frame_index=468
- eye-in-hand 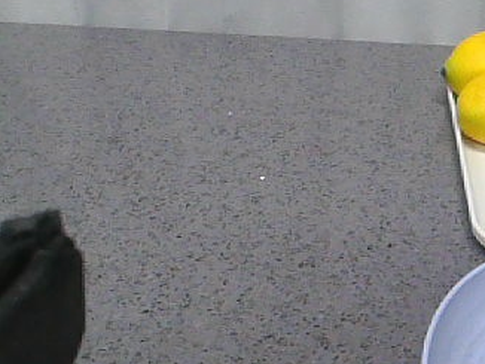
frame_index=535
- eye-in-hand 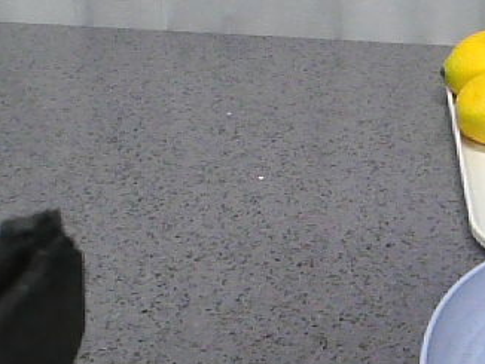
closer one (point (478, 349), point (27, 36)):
Point (478, 349).
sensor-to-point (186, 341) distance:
384 mm.
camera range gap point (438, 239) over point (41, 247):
351 mm.
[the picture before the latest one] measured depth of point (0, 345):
84 mm.
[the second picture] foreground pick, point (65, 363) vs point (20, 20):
Point (65, 363).
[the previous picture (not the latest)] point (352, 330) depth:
384 mm.
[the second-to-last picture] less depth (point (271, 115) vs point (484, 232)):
Point (484, 232).
